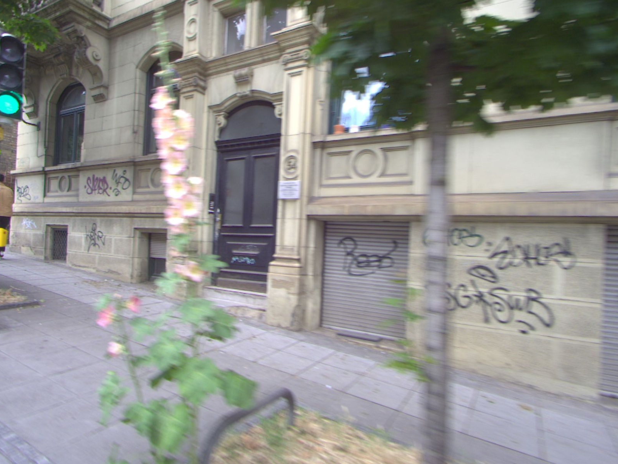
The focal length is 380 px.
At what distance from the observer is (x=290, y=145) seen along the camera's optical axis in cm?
542

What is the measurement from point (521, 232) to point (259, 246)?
141 inches

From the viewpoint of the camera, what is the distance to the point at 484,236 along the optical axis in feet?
14.2

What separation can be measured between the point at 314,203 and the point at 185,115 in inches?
142

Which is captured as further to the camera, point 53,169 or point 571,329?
point 53,169

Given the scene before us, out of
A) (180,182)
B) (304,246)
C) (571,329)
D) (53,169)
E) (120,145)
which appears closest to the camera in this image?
(180,182)

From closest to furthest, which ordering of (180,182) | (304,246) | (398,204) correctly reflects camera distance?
(180,182) → (398,204) → (304,246)

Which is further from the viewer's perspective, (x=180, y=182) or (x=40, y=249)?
(x=40, y=249)

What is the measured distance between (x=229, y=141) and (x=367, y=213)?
2865 mm

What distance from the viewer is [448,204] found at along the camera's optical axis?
1.76m

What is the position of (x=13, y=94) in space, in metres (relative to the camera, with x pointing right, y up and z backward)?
(-3.07, 1.37, -3.85)

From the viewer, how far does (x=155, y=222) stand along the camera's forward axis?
690 centimetres

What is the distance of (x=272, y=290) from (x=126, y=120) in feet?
15.9

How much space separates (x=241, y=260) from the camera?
620 cm

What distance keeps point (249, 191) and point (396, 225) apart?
8.11ft

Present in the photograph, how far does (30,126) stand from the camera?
9.27 m

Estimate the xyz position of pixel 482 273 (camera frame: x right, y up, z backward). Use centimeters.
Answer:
(191, -44, -431)

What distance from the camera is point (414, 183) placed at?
4.77 meters

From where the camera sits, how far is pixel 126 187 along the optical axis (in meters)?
7.42

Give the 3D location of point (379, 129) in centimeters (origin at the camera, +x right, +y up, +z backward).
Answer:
(42, 59, -234)

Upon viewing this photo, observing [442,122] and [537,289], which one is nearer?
[442,122]

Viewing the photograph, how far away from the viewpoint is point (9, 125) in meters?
3.91

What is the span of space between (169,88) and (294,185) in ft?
12.1
